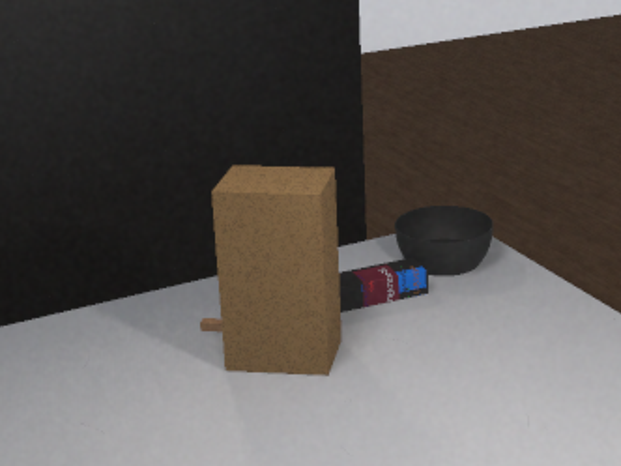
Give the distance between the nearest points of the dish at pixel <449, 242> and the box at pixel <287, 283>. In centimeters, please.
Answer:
16.4 cm
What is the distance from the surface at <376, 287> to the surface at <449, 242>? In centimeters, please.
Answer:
17.0 cm
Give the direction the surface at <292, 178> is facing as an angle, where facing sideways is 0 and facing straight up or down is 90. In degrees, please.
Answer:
90°
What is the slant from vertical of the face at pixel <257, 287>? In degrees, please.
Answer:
0°
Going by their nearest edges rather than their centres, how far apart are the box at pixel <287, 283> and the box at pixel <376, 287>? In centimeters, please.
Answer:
5.2 cm
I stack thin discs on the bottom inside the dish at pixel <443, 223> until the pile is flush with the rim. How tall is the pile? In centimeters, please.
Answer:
3.9 cm
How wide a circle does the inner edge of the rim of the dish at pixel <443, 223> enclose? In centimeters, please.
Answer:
11.2 cm
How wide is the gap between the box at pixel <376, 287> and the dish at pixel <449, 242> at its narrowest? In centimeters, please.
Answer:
0.8 cm
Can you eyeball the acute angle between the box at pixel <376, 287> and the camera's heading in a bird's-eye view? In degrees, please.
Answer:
71°
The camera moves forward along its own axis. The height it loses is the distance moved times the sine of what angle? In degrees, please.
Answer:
23°
